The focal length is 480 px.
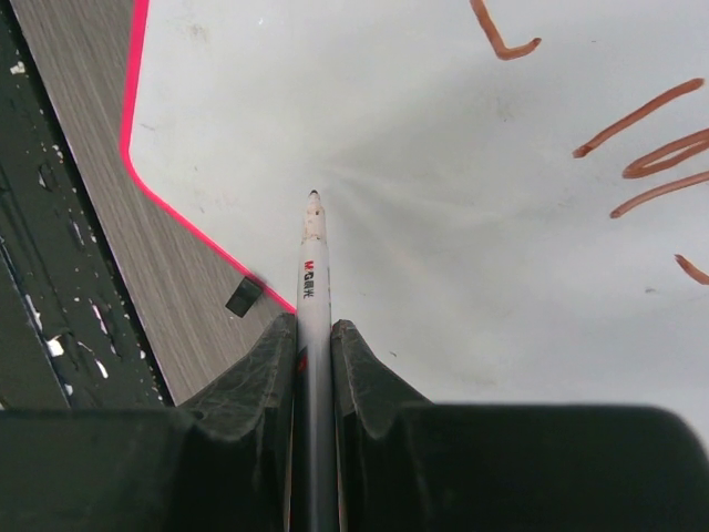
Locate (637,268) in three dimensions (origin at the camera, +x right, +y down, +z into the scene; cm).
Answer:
(9.2, 0.1, 16.1)

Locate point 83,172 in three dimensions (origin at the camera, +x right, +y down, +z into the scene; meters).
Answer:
(-0.172, -0.060, 0.293)

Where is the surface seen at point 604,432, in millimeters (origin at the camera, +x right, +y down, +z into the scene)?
(17, 12, 34)

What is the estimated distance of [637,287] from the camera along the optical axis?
16.5cm

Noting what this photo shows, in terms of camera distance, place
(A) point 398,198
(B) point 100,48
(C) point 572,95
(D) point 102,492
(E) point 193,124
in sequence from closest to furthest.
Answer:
1. (D) point 102,492
2. (C) point 572,95
3. (A) point 398,198
4. (E) point 193,124
5. (B) point 100,48

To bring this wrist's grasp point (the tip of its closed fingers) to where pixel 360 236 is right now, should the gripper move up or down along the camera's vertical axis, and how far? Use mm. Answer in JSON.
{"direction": "up", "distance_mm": 33}

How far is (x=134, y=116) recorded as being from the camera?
0.231 meters

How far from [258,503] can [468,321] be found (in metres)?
0.171

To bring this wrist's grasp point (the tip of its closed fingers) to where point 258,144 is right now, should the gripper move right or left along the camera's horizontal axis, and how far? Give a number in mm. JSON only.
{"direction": "left", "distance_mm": 29}

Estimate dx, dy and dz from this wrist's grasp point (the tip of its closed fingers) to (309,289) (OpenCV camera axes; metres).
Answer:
(-0.001, -0.013, -0.008)

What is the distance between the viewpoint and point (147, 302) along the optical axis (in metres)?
0.304

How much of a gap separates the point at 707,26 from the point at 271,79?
5.12 inches

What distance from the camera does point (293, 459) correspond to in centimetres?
10.2

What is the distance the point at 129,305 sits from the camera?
306 mm

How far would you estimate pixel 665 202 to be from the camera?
0.143 metres

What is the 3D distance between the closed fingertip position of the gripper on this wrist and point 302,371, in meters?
0.031

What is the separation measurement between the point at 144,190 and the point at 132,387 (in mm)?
133

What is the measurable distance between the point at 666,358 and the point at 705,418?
0.034 metres

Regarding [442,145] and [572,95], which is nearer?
[572,95]

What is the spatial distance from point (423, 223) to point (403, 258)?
0.025 meters

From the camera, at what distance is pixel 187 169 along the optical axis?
9.39 inches

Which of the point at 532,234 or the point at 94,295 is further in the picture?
the point at 94,295

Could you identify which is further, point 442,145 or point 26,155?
point 26,155

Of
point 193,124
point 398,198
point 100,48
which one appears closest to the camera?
point 398,198

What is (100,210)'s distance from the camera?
0.296 metres

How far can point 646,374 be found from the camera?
7.46 inches

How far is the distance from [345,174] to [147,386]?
211 mm
